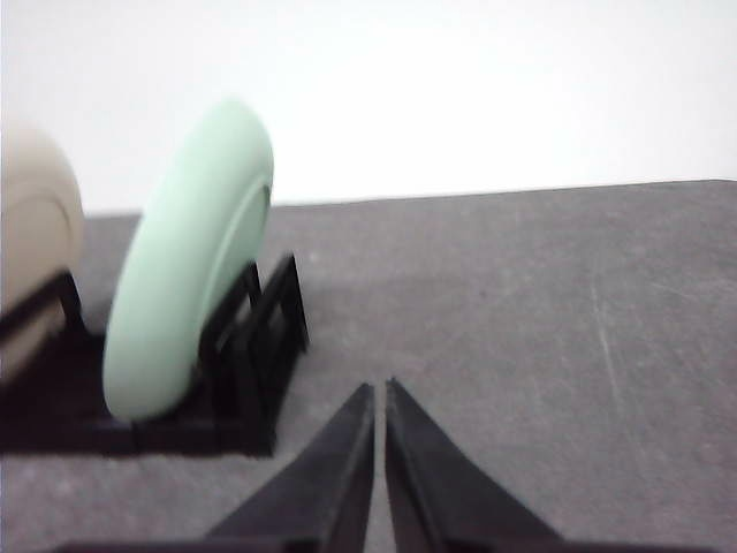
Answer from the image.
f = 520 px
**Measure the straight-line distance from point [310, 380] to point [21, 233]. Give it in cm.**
20.7 centimetres

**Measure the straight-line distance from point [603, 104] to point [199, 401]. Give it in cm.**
60.1 centimetres

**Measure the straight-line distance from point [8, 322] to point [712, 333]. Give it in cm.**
48.3 centimetres

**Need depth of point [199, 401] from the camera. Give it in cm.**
30.8 centimetres

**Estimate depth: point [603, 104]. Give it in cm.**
66.1 centimetres

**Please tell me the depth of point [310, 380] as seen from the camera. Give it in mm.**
370 millimetres

